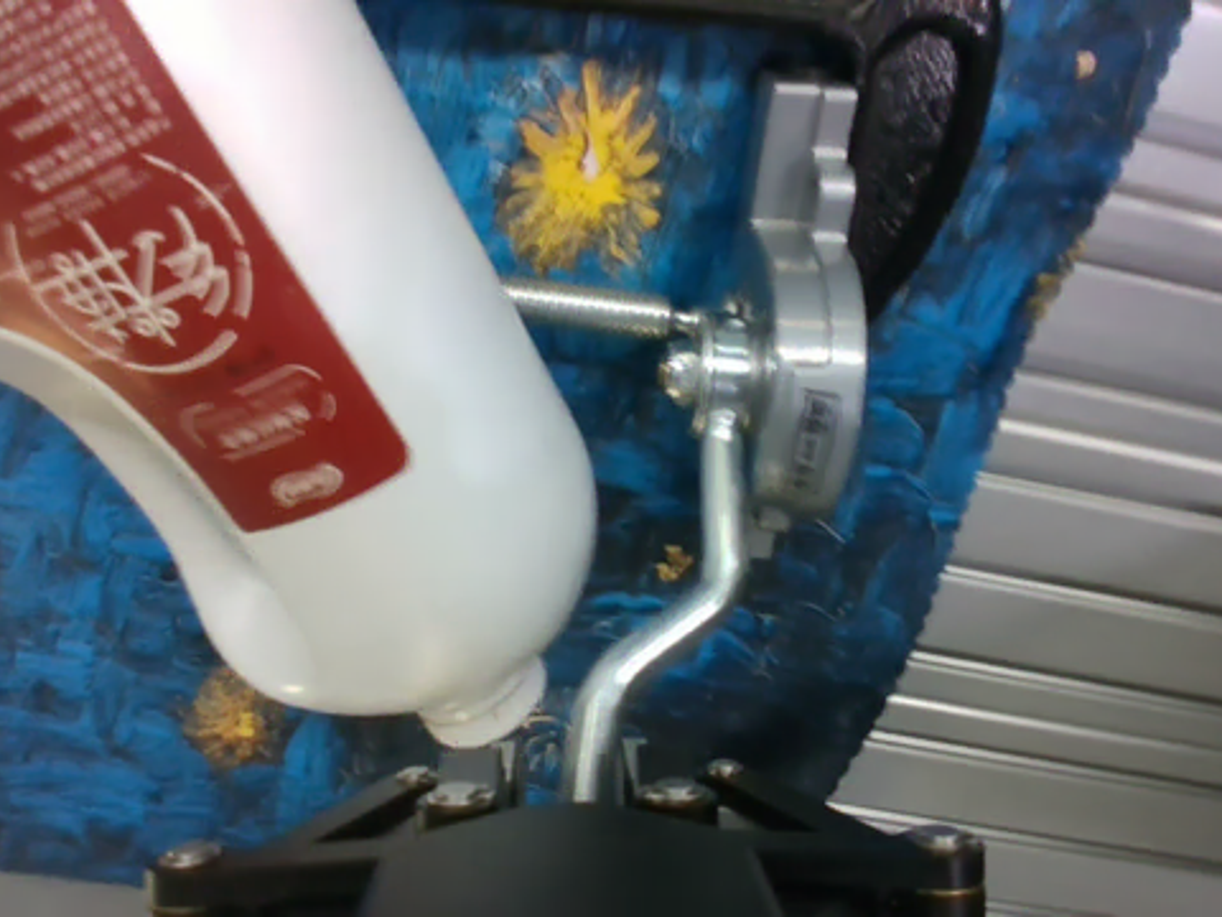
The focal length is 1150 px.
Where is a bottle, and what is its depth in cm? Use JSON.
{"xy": [136, 177], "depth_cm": 21.4}
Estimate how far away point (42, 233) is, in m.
0.22
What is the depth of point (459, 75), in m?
0.32
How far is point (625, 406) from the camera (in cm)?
36.9
